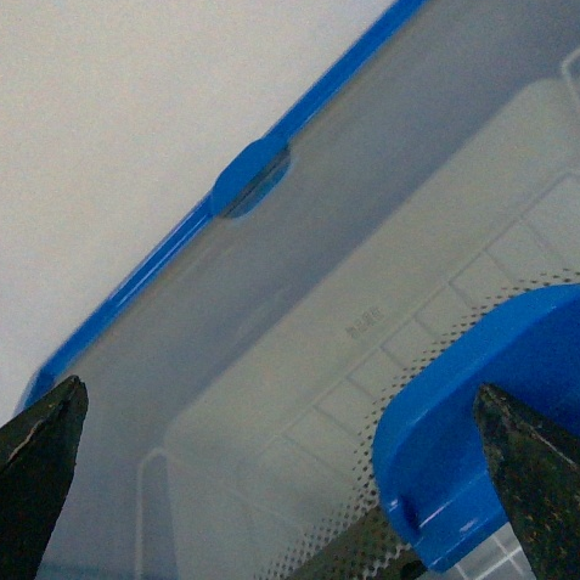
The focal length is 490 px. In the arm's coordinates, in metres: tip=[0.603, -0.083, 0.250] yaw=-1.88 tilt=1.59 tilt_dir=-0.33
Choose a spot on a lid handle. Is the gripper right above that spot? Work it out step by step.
Lid handle: pixel (443, 407)
Spot straight below the gripper: (359, 463)
Error right in the image ~ 0.023 m
Error up in the image ~ -0.004 m
Image right, in the arm's axes = (cos(yaw), sin(yaw)) = (cos(-1.88), sin(-1.88)) = (-0.304, -0.953)
Image up, in the arm's axes = (-sin(yaw), cos(yaw)) = (0.953, -0.304)
Move = error right * image right + error up * image up = 0.023 * (-0.304, -0.953) + (-0.004) * (0.953, -0.304) = (-0.011, -0.021) m
Goal = tip + move = (0.603, -0.083) + (-0.011, -0.021) = (0.592, -0.104) m
Distance to move = sqrt((-0.011)**2 + (-0.021)**2) = 0.024 m
Lined up (within 0.02 m)? 0.024 >= 0.02, so no
